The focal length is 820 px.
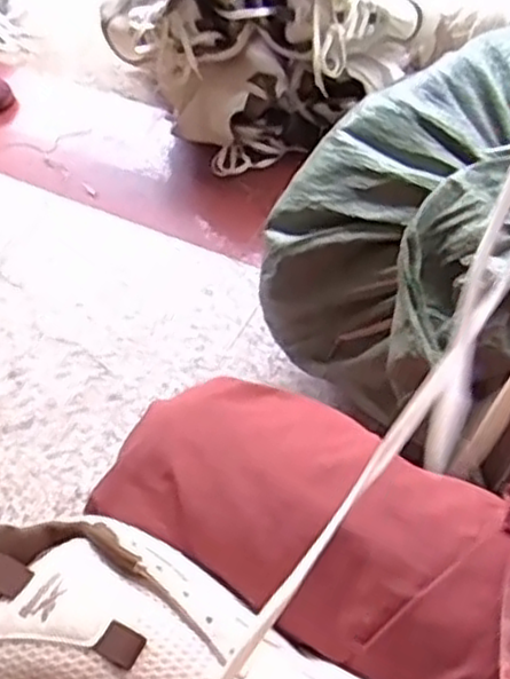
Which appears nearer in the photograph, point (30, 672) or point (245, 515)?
point (30, 672)

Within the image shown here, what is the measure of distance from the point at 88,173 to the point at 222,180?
0.702 ft

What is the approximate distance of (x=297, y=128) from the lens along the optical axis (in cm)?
117.8

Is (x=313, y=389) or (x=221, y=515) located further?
(x=313, y=389)

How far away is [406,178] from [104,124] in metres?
0.693

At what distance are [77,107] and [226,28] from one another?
0.396 m

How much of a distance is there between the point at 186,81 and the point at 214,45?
7.5cm

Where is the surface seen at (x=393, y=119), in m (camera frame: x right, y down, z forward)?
(0.133, -0.211, 0.762)

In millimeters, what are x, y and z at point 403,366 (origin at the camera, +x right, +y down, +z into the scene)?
(132, 24, 713)

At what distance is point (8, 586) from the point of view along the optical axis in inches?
15.36

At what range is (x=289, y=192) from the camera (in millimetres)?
805

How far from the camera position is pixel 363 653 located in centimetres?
40.1

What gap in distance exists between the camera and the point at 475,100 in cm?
75.4

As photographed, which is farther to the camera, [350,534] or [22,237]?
[22,237]

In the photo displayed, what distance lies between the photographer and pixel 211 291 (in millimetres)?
1083

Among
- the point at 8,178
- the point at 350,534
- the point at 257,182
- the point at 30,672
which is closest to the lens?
the point at 30,672

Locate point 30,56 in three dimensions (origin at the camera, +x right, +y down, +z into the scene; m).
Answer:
(-0.402, -0.511, 1.475)

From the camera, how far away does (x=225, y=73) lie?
1117 millimetres

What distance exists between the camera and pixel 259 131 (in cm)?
113.4

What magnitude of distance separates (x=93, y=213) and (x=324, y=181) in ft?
1.682

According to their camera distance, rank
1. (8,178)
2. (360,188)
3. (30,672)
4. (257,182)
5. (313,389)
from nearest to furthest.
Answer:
1. (30,672)
2. (360,188)
3. (313,389)
4. (257,182)
5. (8,178)

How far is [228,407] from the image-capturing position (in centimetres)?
47.7

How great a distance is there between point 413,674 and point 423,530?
67 millimetres
